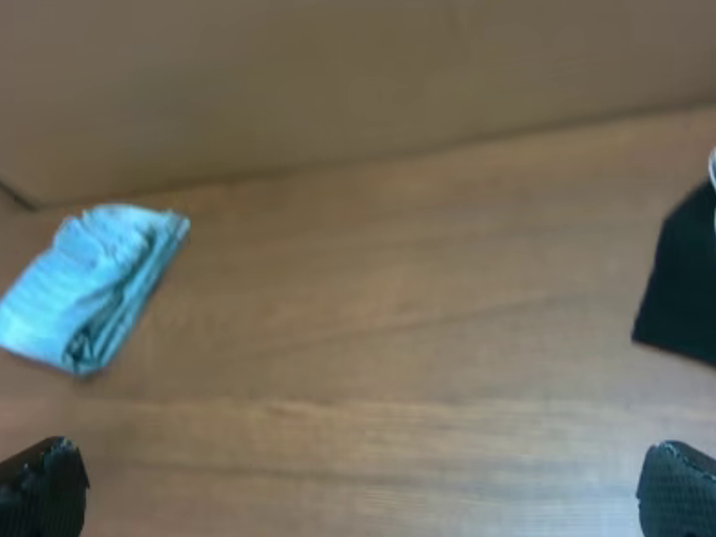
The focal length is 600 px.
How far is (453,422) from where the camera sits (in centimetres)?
57.4

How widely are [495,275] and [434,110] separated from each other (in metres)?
0.244

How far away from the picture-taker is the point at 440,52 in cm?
68.5

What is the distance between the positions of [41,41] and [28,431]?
19.66 inches

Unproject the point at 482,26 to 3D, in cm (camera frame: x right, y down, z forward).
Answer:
(13.8, -26.8, 65.0)

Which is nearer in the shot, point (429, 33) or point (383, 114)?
point (429, 33)

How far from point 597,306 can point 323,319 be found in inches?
11.98

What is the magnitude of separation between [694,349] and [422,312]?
0.879 feet

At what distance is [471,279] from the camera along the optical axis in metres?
0.669

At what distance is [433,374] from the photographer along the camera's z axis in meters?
0.613

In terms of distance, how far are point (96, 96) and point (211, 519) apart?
1.910ft

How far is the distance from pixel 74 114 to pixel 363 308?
1.738ft

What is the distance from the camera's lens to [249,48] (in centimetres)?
71.6

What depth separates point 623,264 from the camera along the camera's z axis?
0.611m

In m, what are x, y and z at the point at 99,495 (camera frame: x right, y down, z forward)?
(-0.287, 0.253, 0.666)

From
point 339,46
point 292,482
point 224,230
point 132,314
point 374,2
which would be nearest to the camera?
point 292,482

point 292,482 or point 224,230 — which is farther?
point 224,230

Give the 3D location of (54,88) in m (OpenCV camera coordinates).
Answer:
(-0.423, -0.250, 0.819)

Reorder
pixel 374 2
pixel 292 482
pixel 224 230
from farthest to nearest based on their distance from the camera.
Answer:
pixel 224 230
pixel 374 2
pixel 292 482

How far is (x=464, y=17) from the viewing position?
2.110 ft

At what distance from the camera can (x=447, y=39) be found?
0.669 m

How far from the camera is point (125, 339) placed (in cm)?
80.6

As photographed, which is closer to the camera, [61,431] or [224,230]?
[61,431]
